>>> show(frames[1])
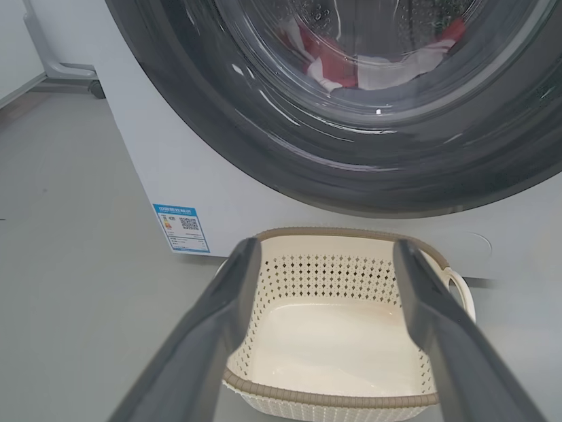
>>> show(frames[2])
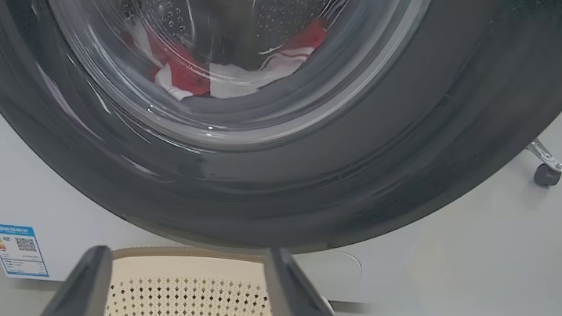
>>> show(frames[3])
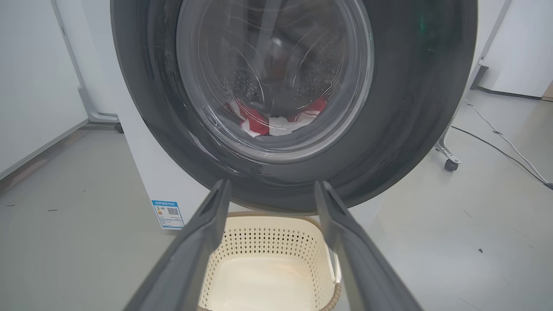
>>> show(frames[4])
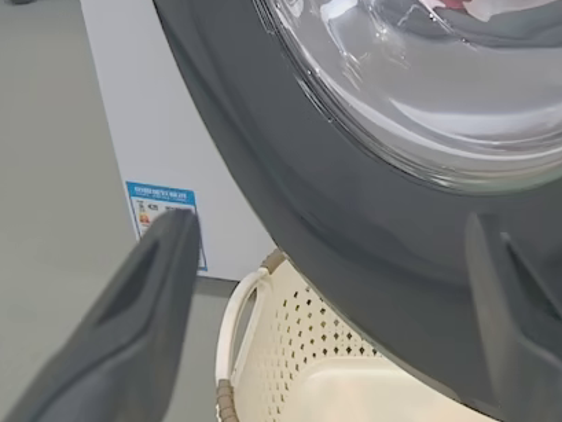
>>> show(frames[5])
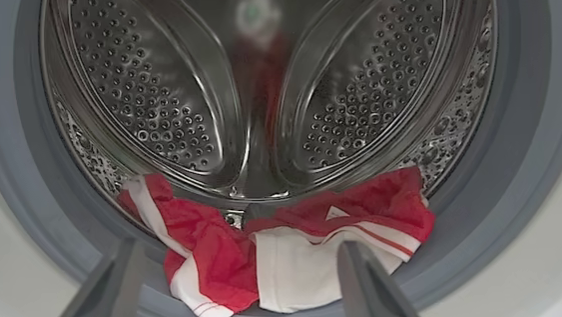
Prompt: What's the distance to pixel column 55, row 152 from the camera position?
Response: 27.8 centimeters

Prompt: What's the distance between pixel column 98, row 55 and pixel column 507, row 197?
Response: 46.7 centimeters

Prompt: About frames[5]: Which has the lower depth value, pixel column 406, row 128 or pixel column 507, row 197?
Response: Pixel column 507, row 197

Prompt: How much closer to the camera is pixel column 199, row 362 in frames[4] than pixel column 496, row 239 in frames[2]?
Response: 23.1 centimeters

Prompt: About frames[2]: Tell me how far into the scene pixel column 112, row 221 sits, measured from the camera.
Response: 44.6 centimeters

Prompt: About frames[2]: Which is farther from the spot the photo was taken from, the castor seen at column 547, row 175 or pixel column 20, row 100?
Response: The castor seen at column 547, row 175

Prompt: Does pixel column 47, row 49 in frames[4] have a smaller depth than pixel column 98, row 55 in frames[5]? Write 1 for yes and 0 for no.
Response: 0

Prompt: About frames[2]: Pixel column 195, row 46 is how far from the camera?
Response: 43.5 centimeters

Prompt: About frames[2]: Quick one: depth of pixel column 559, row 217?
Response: 98.2 centimeters

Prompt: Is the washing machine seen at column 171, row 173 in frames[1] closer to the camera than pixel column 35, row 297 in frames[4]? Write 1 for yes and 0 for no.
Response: 1

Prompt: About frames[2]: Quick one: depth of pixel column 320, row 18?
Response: 40.2 centimeters

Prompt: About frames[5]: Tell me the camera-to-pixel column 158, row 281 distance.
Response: 30.5 centimeters

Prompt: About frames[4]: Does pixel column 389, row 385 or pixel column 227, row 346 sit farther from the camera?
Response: Pixel column 389, row 385

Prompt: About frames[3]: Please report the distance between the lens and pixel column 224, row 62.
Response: 39.2 centimeters

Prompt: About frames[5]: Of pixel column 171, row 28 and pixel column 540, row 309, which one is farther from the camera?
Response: Pixel column 171, row 28

